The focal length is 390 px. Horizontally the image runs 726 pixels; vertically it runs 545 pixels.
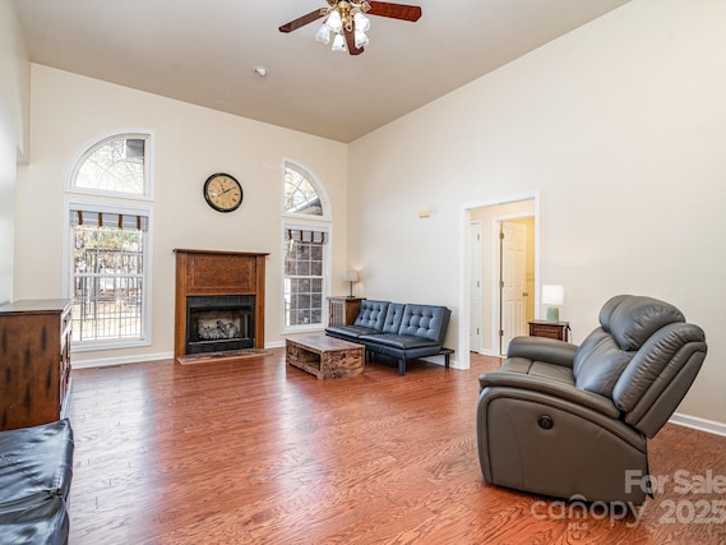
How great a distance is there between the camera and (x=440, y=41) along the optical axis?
4.15m

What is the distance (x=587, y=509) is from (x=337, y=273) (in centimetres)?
548

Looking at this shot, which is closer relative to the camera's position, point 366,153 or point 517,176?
point 517,176

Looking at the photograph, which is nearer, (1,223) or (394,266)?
(1,223)

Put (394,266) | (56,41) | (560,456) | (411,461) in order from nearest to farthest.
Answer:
(560,456), (411,461), (56,41), (394,266)

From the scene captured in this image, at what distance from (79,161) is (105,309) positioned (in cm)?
194

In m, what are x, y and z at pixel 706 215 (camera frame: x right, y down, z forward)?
(2.71, -0.45, 3.19)

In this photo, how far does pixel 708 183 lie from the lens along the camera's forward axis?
10.4 feet

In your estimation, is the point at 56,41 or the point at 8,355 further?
the point at 56,41

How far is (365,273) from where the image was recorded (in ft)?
22.3

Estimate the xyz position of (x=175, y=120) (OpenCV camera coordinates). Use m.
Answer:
(-2.71, -2.18, 5.52)

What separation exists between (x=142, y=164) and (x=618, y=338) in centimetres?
582

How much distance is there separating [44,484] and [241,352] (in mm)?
4444

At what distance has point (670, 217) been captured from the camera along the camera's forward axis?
11.1 feet

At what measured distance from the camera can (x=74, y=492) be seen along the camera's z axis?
208cm

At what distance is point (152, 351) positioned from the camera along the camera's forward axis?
533 centimetres

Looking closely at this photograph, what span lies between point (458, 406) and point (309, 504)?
1.99 m

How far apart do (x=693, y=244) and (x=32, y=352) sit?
5127mm

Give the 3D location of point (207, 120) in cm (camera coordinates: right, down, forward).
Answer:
(-235, -229, 580)

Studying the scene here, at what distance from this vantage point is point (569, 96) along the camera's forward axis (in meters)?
4.05

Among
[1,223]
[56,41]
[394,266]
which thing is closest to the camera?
[1,223]

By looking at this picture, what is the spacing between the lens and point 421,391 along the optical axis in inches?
163

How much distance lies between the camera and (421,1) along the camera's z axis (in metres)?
3.54
